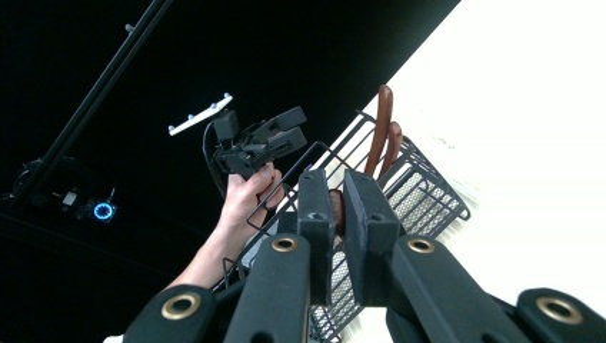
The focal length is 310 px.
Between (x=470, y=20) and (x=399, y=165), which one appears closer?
(x=399, y=165)

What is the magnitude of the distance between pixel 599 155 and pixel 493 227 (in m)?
0.101

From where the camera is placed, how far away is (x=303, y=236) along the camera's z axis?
0.257 feet

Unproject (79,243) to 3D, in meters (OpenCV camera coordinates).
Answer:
(-0.739, 0.240, 1.020)

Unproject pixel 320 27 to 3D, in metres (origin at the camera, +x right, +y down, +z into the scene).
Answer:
(0.058, -0.456, 0.985)

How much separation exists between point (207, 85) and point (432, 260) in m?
1.024

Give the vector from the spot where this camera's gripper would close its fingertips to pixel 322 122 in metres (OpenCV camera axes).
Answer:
(0.064, -0.188, 1.041)

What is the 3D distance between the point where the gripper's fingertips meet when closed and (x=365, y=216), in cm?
3.5

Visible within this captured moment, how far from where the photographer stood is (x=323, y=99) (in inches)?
43.69

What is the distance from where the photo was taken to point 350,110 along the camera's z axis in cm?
115.4

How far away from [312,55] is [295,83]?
0.355ft

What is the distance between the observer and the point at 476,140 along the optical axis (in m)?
0.349

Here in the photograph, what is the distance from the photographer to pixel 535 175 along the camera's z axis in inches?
11.26

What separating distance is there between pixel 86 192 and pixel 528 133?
124.1cm

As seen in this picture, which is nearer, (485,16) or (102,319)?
(485,16)

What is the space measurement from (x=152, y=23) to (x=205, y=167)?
0.515 metres

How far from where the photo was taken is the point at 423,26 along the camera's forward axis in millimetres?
1055

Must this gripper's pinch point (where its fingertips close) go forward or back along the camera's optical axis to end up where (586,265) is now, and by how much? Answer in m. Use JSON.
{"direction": "forward", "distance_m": 0.117}

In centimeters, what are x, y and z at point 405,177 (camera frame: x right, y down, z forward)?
(11.5, 0.8, 34.9)

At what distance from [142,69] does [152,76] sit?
0.032 m

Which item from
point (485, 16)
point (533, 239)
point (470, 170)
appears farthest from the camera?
point (485, 16)

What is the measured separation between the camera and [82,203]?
1.053m

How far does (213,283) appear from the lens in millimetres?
448

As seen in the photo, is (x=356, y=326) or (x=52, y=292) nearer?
(x=356, y=326)

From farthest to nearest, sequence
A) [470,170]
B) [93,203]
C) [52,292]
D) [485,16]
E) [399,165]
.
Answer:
[93,203]
[52,292]
[485,16]
[470,170]
[399,165]

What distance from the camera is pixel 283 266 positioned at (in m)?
0.063

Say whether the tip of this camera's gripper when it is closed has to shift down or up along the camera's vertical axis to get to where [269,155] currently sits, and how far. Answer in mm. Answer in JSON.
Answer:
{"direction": "up", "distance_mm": 25}
